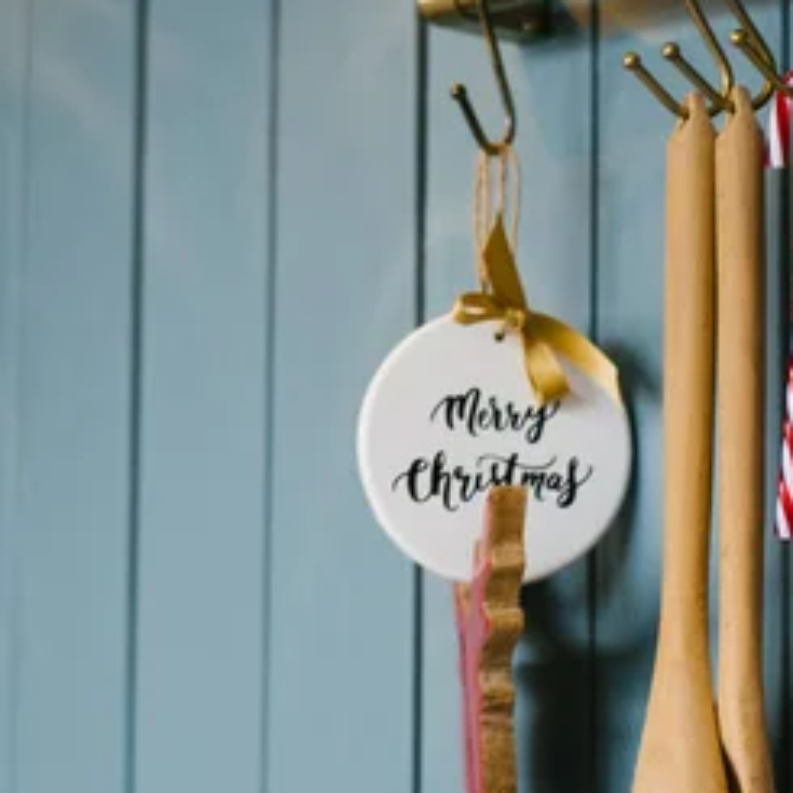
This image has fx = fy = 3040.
farther one between the spot at pixel x=30, y=108 and the round ceramic ornament at x=493, y=428:
spot at pixel x=30, y=108
depth to the gold ribbon bow (centimetres):
96.2
depth of the spot at pixel x=208, y=328 (centimetres):
111.2
3D distance between the spot at pixel x=733, y=791 and the round ceramic ornament at x=493, y=428 (centimetres):
14.6
the spot at pixel x=105, y=402 depth from viewpoint (centimetres):
114.9
real distance the gold ribbon bow at x=532, y=325 to the spot at pixel x=105, y=402 (centimetres):
24.9
